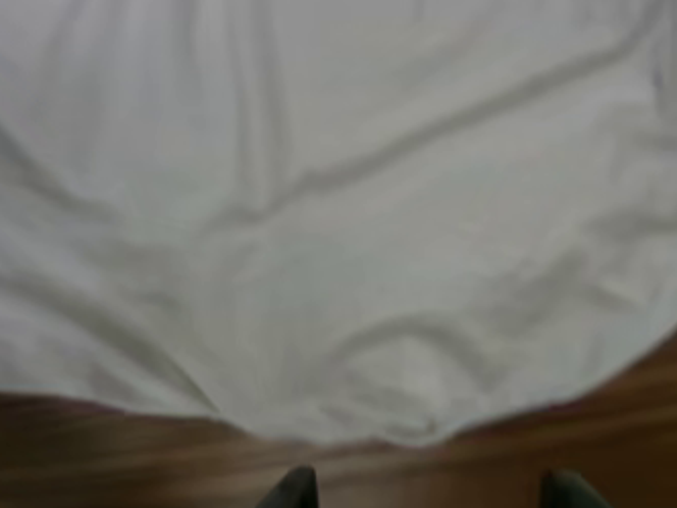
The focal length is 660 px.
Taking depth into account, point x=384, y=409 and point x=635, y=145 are 18.1 centimetres apart.
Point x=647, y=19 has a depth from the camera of 26.7 centimetres.
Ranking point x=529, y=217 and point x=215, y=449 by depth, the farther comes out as point x=215, y=449.
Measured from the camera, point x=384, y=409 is 34.6 centimetres away.
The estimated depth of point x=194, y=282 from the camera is 36.5 centimetres.
